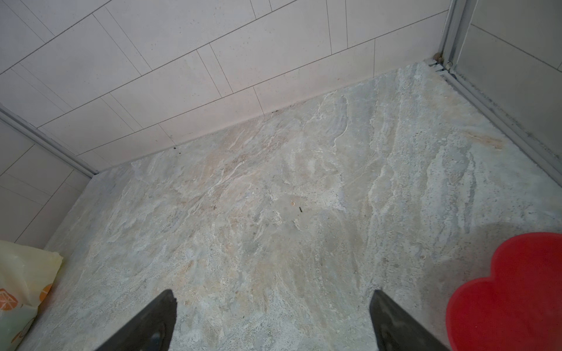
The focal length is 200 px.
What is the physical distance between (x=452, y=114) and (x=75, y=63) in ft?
2.75

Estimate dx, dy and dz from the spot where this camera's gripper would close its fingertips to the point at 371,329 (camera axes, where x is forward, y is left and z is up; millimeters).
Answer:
(140, -121, -106)

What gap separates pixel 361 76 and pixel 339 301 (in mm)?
497

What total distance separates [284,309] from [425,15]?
609 mm

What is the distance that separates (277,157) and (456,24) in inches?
17.80

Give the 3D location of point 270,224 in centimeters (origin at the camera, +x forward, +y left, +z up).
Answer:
(36.3, 0.1, -6.1)

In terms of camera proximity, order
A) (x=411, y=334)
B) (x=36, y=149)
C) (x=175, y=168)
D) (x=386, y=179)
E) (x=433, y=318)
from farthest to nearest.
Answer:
(x=36, y=149)
(x=175, y=168)
(x=386, y=179)
(x=433, y=318)
(x=411, y=334)

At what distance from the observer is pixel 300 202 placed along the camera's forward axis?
0.37 m

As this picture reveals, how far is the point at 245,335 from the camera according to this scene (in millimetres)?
276

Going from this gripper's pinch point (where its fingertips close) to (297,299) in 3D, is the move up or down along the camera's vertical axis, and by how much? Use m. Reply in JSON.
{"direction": "down", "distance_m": 0.096}

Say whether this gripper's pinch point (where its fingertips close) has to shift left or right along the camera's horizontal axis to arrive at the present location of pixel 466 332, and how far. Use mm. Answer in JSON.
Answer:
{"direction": "right", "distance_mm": 189}

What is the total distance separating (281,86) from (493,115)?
42.4 cm

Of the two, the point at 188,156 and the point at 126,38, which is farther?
the point at 188,156

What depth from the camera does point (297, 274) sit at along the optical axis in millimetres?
298

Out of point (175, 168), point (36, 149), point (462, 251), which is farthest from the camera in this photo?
point (36, 149)

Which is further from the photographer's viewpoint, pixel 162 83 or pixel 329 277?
pixel 162 83

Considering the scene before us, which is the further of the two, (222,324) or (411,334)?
(222,324)

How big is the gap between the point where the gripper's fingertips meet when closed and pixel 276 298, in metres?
0.22

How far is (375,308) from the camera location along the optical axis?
0.285ft

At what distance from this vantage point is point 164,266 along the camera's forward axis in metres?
0.39

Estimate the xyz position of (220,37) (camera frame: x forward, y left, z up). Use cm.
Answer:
(45.1, 11.7, 32.5)

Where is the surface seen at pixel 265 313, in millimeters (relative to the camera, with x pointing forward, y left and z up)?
(283, 8, -168)

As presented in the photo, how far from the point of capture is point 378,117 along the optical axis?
41.9 centimetres

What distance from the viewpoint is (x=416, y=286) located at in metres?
0.24

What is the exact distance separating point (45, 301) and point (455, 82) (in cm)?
101.9

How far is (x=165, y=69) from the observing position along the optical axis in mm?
497

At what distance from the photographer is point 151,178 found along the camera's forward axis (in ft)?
1.97
